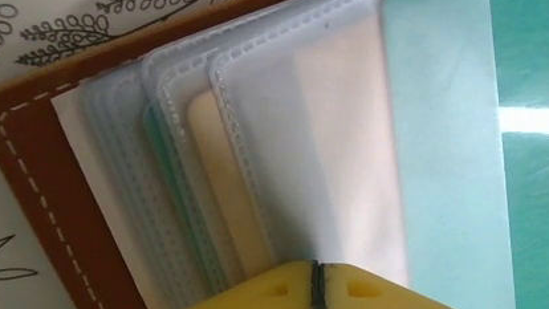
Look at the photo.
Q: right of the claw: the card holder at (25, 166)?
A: No.
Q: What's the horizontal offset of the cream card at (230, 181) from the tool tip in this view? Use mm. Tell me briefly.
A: From here, 14 mm left.
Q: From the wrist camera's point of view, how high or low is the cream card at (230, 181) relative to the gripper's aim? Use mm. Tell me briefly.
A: A correction of 26 mm up.
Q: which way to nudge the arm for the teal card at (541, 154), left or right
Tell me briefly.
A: Going by the photo, right.
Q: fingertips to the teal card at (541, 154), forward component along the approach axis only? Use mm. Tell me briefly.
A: The teal card at (541, 154) is 16 mm ahead.
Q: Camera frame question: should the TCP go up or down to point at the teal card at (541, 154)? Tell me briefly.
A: Should be up.
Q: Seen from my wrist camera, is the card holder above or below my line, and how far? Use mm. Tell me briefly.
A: 31 mm up in the tool frame.
